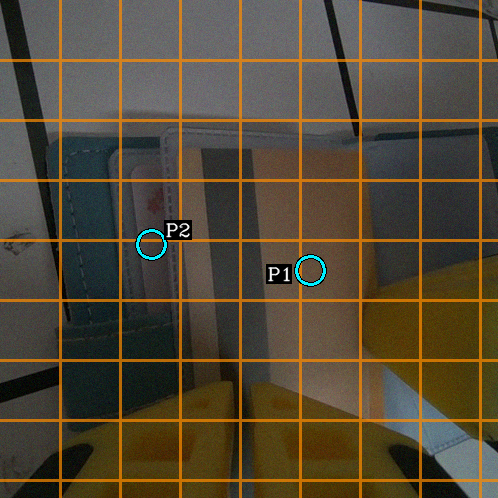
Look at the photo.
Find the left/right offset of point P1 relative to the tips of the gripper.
0.7 inches right
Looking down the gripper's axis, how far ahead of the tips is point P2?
0.6 inches
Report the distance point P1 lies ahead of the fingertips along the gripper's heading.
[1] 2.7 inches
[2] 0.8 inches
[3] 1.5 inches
[2]
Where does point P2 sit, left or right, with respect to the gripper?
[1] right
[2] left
[2]
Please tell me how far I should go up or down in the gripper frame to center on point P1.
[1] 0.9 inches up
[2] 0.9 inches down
[1]
